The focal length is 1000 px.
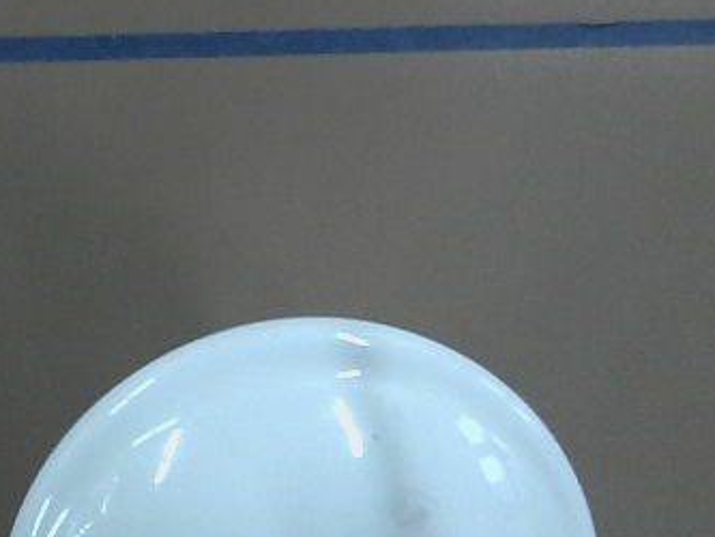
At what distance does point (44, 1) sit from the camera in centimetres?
34.9

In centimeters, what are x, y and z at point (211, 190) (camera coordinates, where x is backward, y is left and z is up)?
(-34.3, 5.1, 2.7)

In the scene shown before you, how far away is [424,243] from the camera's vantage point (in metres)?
0.347

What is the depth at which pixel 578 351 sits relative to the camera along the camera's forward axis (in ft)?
1.134

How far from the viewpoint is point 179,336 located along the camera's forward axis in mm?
334

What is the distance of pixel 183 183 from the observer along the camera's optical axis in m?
0.343

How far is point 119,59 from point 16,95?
0.039m

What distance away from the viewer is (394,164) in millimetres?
351

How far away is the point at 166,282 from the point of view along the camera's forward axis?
0.336 m

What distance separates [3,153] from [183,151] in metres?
0.063

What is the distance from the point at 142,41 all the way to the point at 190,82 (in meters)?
0.023

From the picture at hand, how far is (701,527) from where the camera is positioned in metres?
0.340

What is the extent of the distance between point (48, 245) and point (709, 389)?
0.748ft

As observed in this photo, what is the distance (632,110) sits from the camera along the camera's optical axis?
36.3 cm

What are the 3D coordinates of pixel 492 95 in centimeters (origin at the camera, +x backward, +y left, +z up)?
(-35.9, -4.8, 6.2)

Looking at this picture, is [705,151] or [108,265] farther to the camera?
[705,151]

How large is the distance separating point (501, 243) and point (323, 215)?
62 millimetres

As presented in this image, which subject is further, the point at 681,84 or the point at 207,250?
the point at 681,84

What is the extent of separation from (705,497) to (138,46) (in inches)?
9.67

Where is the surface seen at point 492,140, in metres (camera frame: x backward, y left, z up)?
(-0.356, -0.047, 0.045)

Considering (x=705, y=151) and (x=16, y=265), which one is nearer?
(x=16, y=265)
